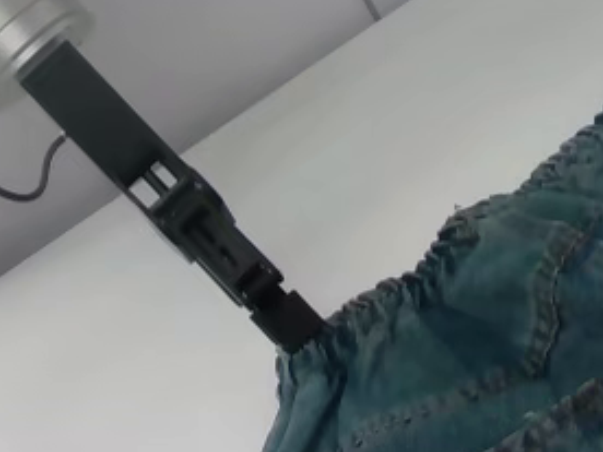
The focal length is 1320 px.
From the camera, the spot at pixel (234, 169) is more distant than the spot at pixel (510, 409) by 330 millimetres.
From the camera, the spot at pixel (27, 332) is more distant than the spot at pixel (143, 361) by 101 millimetres.
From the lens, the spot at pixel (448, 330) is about 488 millimetres away.
